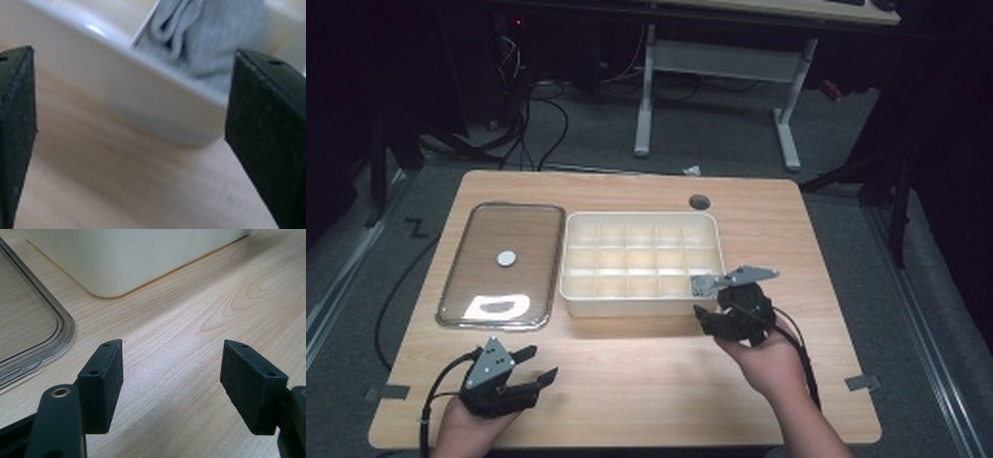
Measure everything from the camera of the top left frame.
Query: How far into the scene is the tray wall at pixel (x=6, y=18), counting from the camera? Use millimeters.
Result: 167
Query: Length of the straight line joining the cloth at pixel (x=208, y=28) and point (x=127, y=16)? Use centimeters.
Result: 5.9
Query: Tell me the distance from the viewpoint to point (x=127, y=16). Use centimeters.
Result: 23.0
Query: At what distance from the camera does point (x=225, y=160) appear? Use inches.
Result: 8.4
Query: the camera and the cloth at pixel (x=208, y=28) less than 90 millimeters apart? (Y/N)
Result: N.
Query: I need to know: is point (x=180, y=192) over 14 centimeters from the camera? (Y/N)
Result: Y.
